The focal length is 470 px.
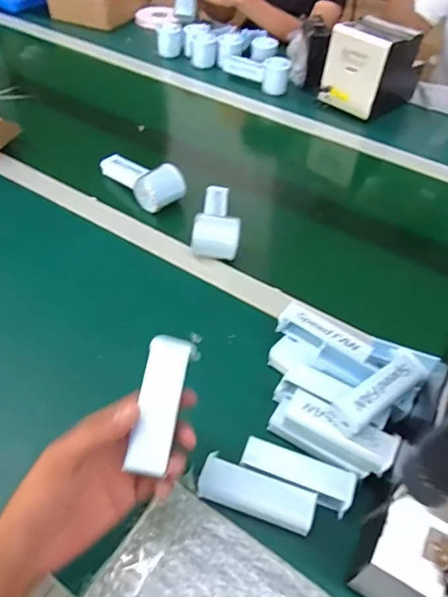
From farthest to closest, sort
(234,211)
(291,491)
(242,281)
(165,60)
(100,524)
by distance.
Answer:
(234,211), (165,60), (242,281), (291,491), (100,524)

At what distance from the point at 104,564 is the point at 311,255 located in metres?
1.20

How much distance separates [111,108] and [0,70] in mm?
373

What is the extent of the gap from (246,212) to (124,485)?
1.65m

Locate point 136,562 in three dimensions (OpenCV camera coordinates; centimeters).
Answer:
(-7.2, 21.7, 38.6)

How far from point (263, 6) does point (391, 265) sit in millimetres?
743

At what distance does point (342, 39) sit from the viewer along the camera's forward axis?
87.9 cm

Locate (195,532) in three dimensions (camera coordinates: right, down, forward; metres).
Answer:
(-0.025, 0.202, 0.404)

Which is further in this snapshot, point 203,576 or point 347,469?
point 347,469

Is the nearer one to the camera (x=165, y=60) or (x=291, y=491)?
(x=291, y=491)

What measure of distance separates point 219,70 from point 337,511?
3.302 ft

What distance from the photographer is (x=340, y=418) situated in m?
0.41

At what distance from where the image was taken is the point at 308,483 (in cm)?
41.9

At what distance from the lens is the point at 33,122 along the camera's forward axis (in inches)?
61.53

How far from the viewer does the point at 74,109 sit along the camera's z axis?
1609 mm

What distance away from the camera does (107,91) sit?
1.60 metres

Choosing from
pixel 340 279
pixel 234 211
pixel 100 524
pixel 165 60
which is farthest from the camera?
pixel 234 211

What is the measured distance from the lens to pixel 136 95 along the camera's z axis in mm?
1656

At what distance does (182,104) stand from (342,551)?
1634mm

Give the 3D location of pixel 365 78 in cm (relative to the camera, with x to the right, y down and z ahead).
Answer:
(26.8, -41.5, 88.6)

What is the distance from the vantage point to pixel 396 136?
95.5 cm

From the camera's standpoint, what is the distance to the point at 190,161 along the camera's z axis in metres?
1.85

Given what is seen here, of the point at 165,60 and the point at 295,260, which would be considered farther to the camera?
the point at 295,260
